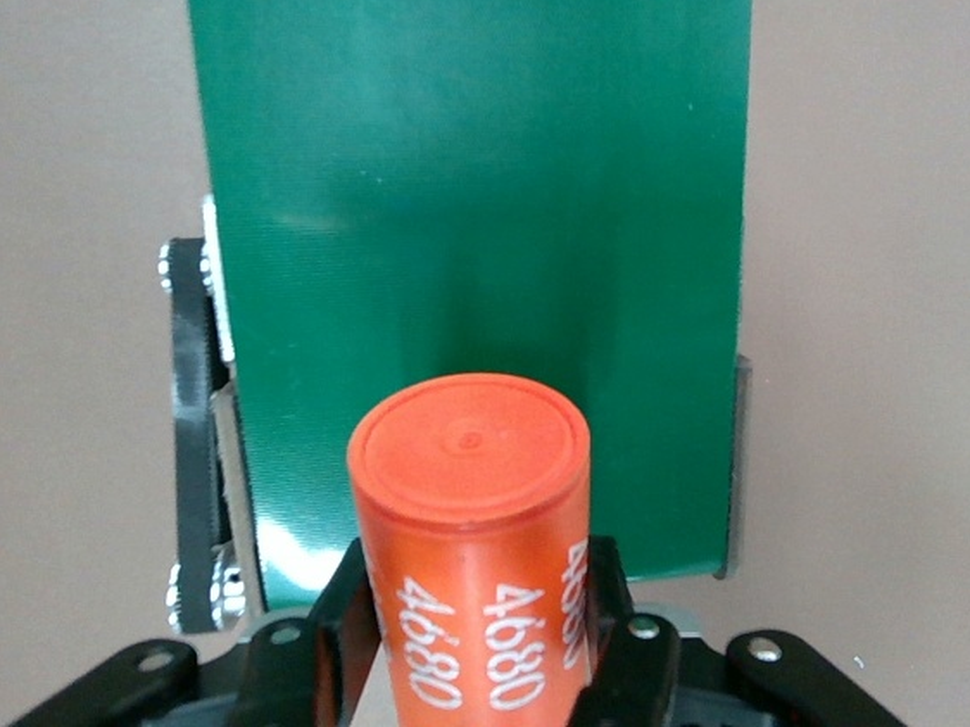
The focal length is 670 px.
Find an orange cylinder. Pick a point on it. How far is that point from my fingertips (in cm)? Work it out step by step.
Where the fingertips would meet: at (484, 573), depth ≈ 16.4 cm
Orange cylinder: at (470, 467), depth ≈ 12.1 cm
Ahead = object depth - fingertip depth = 12.1 - 16.4 = -4.3 cm
Right of the fingertips ≈ 0.0 cm
Down from the fingertips ≈ -3.6 cm
Distance = √(ahead² + right² + down²) = √((-4.3)² + 0.0² + (-3.6)²) = 5.6 cm
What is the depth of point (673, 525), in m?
0.216
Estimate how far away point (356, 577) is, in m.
0.140
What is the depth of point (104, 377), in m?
0.251
